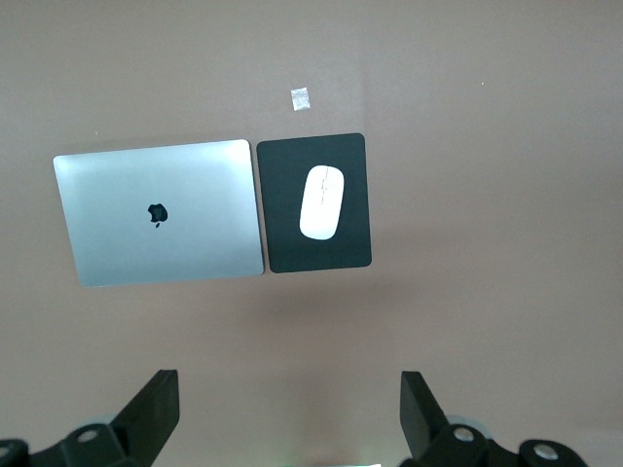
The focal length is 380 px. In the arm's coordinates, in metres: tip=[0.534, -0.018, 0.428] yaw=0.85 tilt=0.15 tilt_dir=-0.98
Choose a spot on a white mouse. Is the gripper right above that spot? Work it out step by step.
White mouse: at (321, 204)
Spot straight below the gripper: (318, 213)
Error right in the image ≈ 0.005 m
Error up in the image ≈ 0.012 m
Image right, in the arm's axes = (cos(yaw), sin(yaw)) = (cos(0.85), sin(0.85)) = (0.660, 0.751)
Image up, in the arm's axes = (-sin(yaw), cos(yaw)) = (-0.751, 0.660)
Move = error right × image right + error up × image up = 0.005 × (0.660, 0.751) + 0.012 × (-0.751, 0.660) = (-0.006, 0.012) m
New position = tip + move = (0.534, -0.018) + (-0.006, 0.012) = (0.528, -0.006) m
Length of the move = √((-0.006)² + 0.012²) = 0.013 m
Lined up (within 0.02 m)? 0.013 < 0.02, so yes
